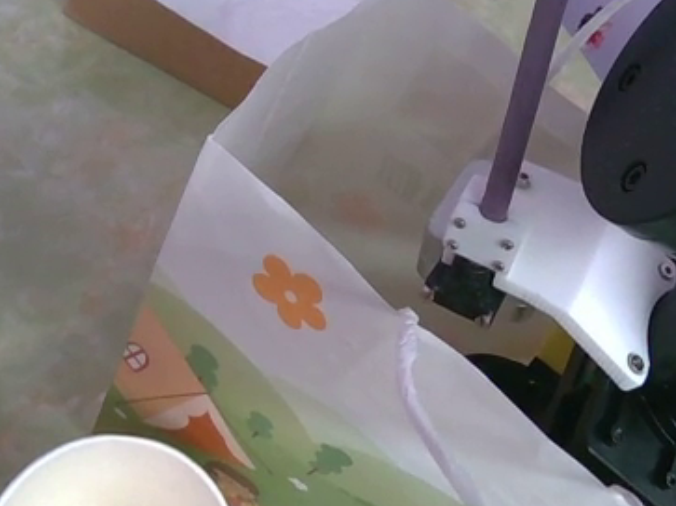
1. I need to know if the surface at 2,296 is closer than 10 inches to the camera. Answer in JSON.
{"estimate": false}
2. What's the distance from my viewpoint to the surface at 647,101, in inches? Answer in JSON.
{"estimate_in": 5.6}
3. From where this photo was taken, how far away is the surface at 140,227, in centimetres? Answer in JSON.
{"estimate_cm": 47.1}
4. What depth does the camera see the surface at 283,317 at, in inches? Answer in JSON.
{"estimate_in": 8.2}
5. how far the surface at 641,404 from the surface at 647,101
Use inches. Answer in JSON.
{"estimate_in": 4.2}
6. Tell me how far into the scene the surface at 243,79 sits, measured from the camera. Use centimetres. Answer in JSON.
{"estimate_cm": 51.4}
